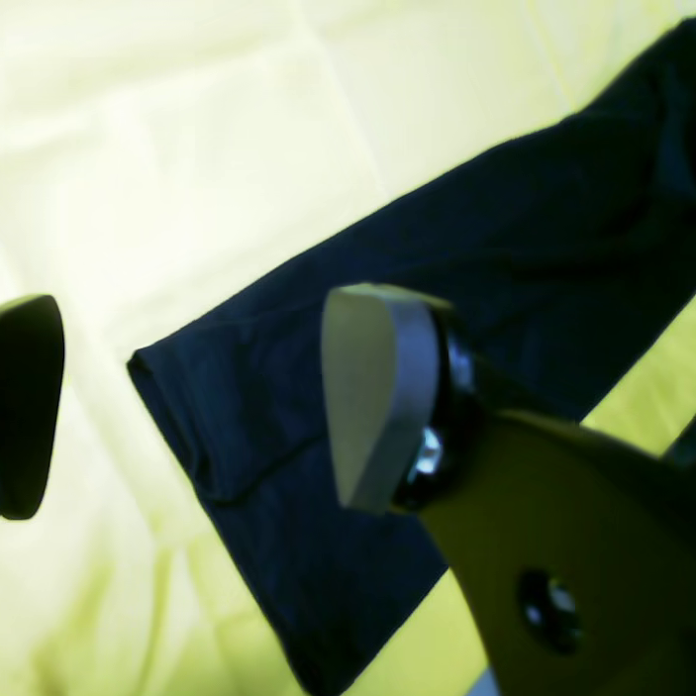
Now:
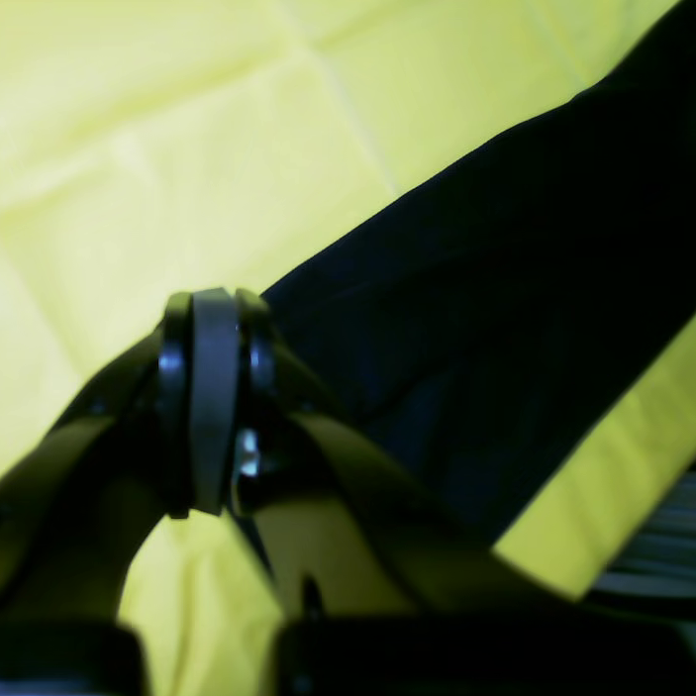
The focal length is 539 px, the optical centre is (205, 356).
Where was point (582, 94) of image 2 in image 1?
[569, 118]
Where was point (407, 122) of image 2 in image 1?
[405, 123]
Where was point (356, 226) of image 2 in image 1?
[349, 222]
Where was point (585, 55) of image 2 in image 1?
[574, 82]
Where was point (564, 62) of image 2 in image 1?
[555, 86]
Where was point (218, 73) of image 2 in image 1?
[222, 46]
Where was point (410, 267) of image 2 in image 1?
[398, 271]
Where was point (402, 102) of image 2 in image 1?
[402, 103]
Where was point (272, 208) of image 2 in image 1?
[267, 194]
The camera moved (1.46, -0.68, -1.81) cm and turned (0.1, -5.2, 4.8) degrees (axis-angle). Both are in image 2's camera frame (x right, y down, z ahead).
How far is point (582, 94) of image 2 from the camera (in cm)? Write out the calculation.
Match in image 1: (569, 118)
Lens distortion: small
With the camera's turn undone = (569, 118) rotated by (-0.1, 5.2, -4.8) degrees = (621, 69)
Parallax in x = 621 - 582 = 39 px
Pixels from centre = 621 - 205 = 416 px
Depth = (focal length · move right - pixels from centre · move ahead) / parallax = (539 · 1.46 - 416 · (-1.81)) / 39 = (786.94 - (-752.96)) / 39 = 1539.9 / 39 = 39.5 cm
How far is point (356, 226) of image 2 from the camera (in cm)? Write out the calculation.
Match in image 1: (349, 222)
Lens distortion: small
With the camera's turn undone = (349, 222) rotated by (-0.1, 5.2, -4.8) degrees = (391, 205)
Parallax in x = 391 - 356 = 35 px
Pixels from centre = 391 - 205 = 186 px
Depth = (focal length · move right - pixels from centre · move ahead) / parallax = (539 · 1.46 - 186 · (-1.81)) / 35 = (786.94 - (-336.66)) / 35 = 1123.6 / 35 = 32.1 cm
